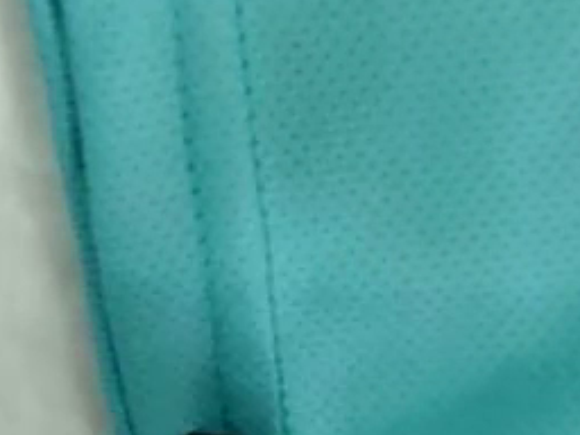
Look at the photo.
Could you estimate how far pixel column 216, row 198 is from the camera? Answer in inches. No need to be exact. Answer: I'd estimate 4 inches.
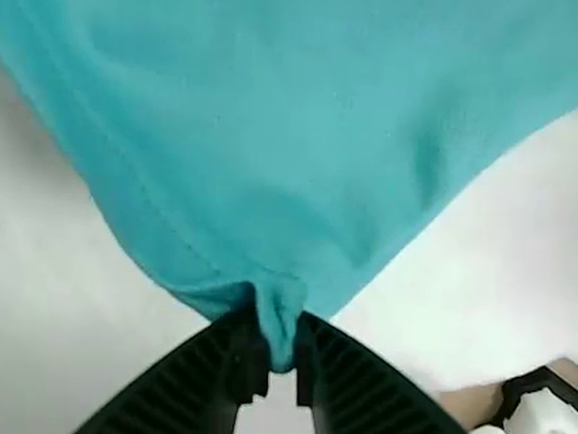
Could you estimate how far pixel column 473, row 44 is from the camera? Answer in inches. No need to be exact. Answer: I'd estimate 6 inches.
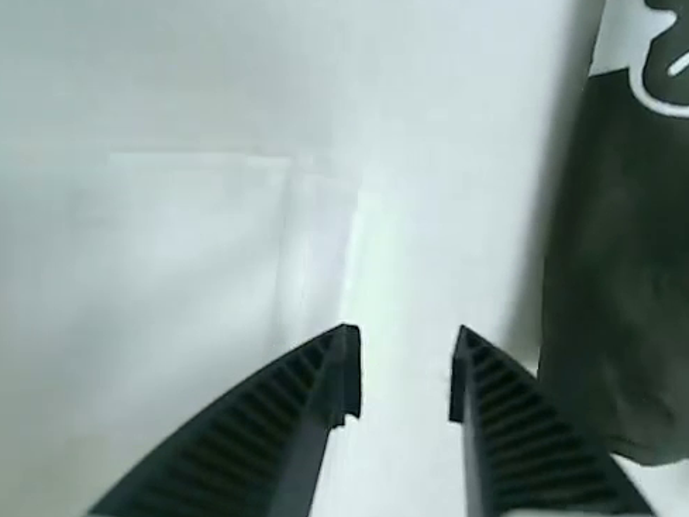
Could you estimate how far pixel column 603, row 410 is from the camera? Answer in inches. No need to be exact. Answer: I'd estimate 6 inches.
